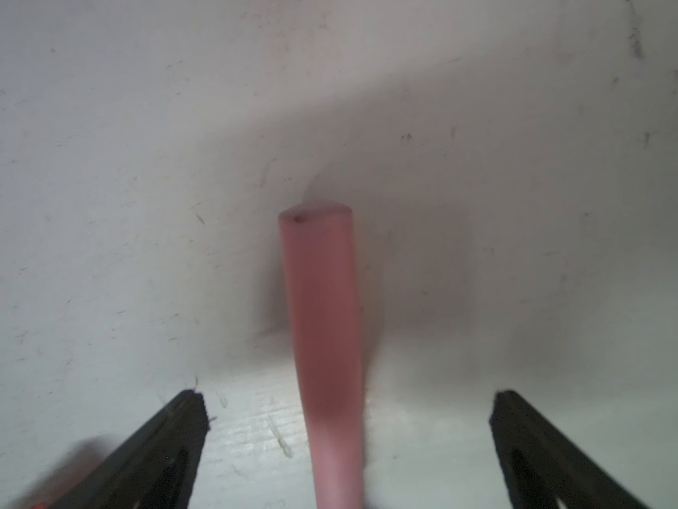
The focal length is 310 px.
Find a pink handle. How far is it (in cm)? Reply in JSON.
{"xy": [315, 224], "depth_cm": 9.7}
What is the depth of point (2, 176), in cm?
12.9
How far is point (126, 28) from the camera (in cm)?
12.2
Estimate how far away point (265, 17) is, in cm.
11.8
